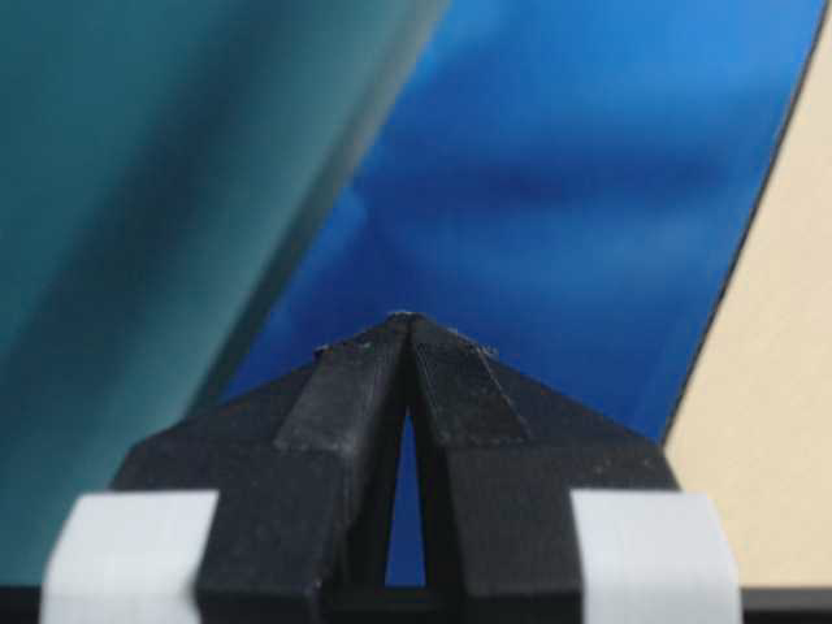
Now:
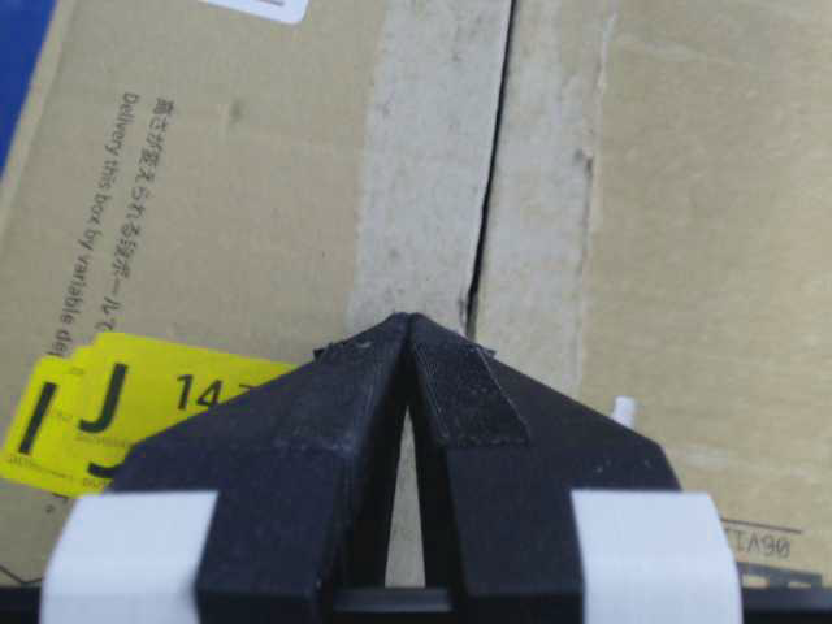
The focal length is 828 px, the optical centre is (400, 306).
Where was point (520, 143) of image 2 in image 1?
out of view
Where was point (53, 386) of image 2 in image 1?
out of view
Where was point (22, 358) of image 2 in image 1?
out of view
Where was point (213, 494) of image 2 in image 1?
on the gripper
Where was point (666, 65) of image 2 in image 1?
out of view
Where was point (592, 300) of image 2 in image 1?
out of view
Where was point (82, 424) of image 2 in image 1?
out of view
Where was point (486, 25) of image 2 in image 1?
out of view
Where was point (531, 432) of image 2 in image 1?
on the gripper
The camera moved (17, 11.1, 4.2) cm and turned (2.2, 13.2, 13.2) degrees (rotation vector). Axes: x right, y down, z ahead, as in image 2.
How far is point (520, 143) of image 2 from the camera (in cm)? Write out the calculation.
In image 1: out of view, so can't triangulate
Depth by eye ~ 19.8 cm
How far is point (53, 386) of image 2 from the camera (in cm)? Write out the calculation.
In image 1: out of view, so can't triangulate
Depth by eye ~ 16.9 cm
